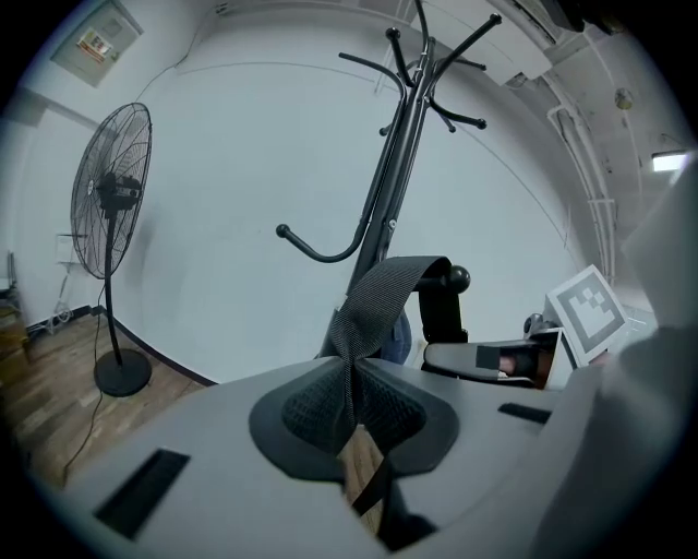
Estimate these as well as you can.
### Checking: how far is point (278,183) from my camera right now? In mm, please.
Looking through the camera, point (278,183) is about 703 mm away.

### Less than 100 mm from the camera: is that where the black coat rack at pixel (389,180) is? Answer yes or no.
No

### what is distance of point (283,278) to the camera
In mm, please.
The depth of point (283,278) is 776 mm.

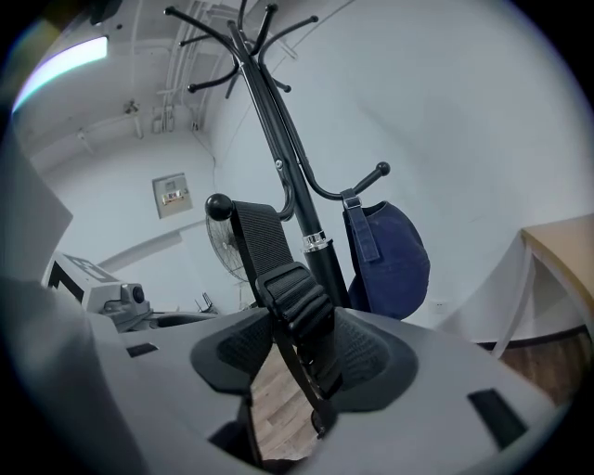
### Checking: how far is the black coat rack at pixel (277,157) from my camera right now? In mm, please.
Looking through the camera, the black coat rack at pixel (277,157) is about 183 mm away.

### Less than 300 mm from the camera: is that where the dark blue backpack at pixel (384,260) is? Answer yes or no.
Yes

### what is distance of point (185,205) to the camera
In mm, please.
The depth of point (185,205) is 1642 mm.

